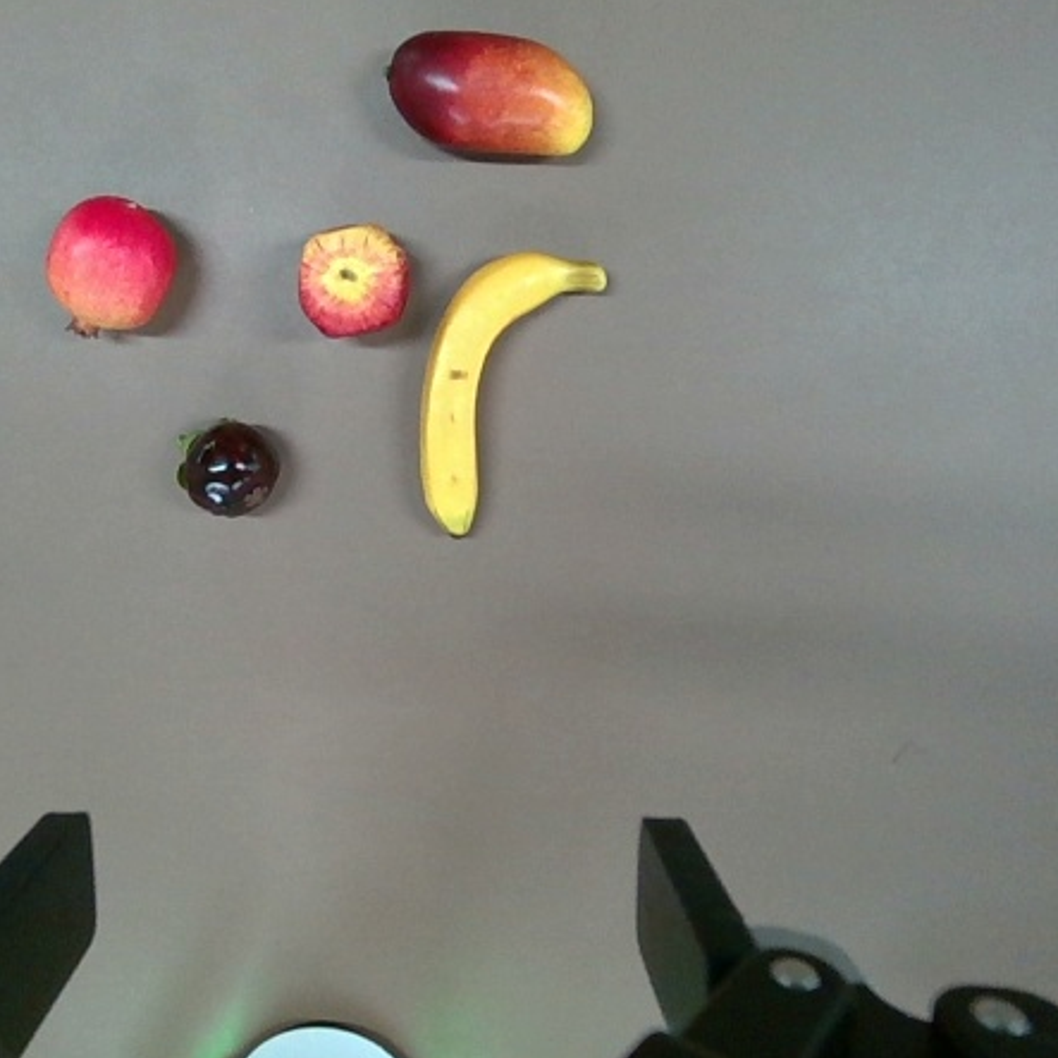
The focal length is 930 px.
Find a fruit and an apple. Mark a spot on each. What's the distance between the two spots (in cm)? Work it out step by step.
Fruit: at (488, 94), depth ≈ 52.2 cm
Apple: at (354, 268), depth ≈ 53.7 cm
Offset across the image ≈ 12.2 cm
Depth offset = 53.7 - 52.2 = 1.5 cm
Total distance = √(offset across the image² + depth offset²) = √(12.2² + 1.5²) = 12.3 cm
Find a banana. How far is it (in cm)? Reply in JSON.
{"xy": [514, 285], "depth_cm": 56.3}
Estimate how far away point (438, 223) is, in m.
0.591
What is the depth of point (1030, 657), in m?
0.626
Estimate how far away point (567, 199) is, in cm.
58.4
